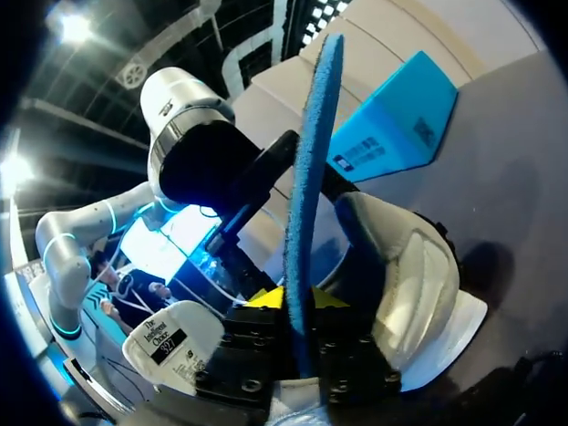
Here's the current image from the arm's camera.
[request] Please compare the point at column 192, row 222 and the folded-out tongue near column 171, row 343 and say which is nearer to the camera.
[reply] Should be the folded-out tongue near column 171, row 343.
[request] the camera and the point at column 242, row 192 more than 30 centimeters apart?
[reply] no
